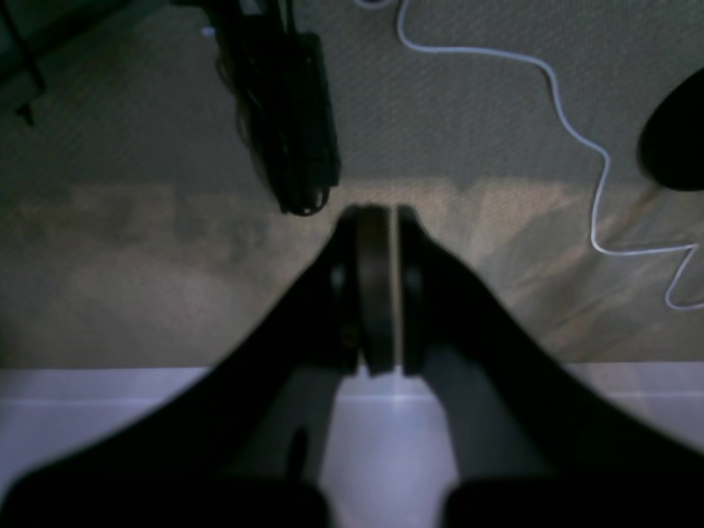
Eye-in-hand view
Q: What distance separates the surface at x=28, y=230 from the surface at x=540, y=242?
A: 89.8cm
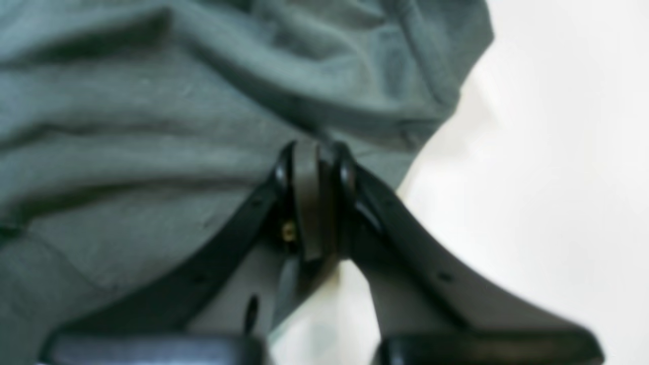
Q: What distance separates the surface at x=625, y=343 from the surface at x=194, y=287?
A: 19.2cm
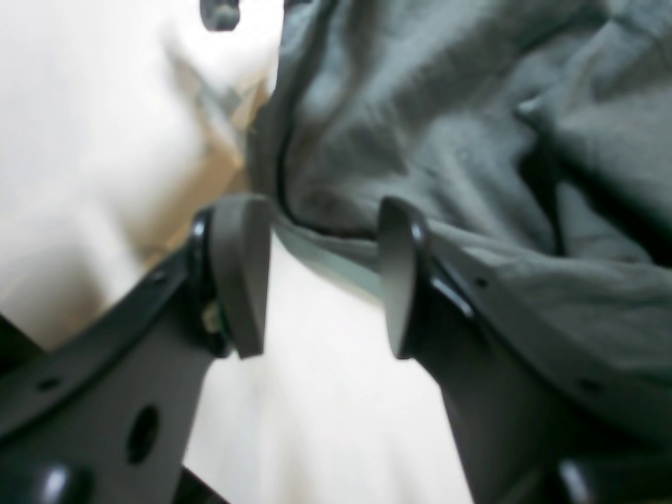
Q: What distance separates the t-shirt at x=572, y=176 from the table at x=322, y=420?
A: 16.7cm
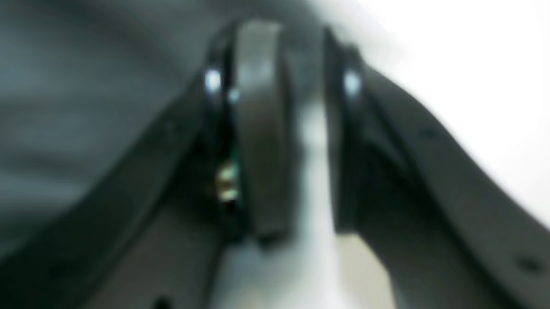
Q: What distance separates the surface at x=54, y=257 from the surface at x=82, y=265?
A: 0.4cm
